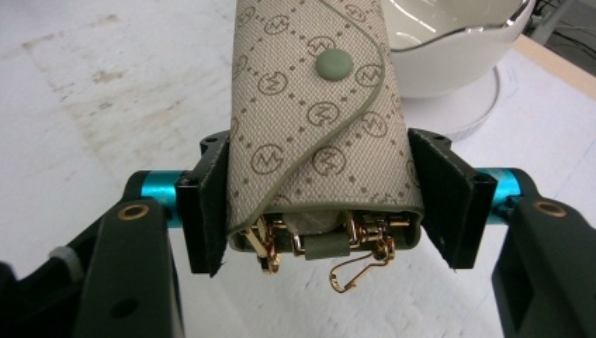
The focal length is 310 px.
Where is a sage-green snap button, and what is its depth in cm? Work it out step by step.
Pixel: (333, 64)
Opposite edges: (315, 64), (353, 64)
Span in the image = 353 - 315 = 38 px
Real span ≈ 1.1 cm
Depth = focal length · real span / span in the image = 310 · 1.1 / 38 = 9.0 cm
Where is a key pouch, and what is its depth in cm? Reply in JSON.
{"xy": [316, 119], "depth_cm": 8.9}
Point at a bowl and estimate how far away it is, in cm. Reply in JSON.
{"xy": [450, 49], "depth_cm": 16.2}
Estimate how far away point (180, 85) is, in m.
0.24
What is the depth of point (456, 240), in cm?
7.8
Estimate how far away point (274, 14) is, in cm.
10.0
